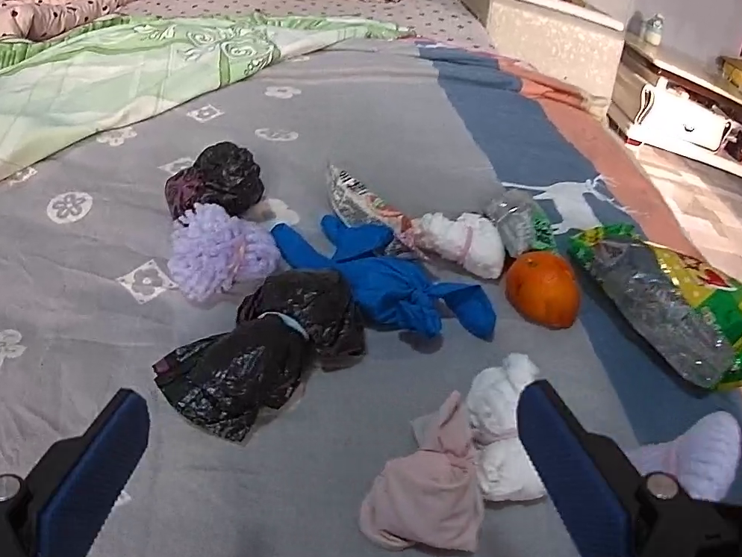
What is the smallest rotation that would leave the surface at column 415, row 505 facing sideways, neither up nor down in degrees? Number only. 38
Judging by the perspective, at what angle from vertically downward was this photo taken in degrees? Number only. 47
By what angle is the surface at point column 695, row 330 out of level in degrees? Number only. 88
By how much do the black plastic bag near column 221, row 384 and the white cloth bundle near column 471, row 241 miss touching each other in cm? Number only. 9.3
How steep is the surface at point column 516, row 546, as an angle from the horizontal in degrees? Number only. 0
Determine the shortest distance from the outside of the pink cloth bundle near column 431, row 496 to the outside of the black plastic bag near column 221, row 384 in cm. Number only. 5.0
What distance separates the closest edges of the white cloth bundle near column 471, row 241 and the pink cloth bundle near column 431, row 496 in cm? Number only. 13.3
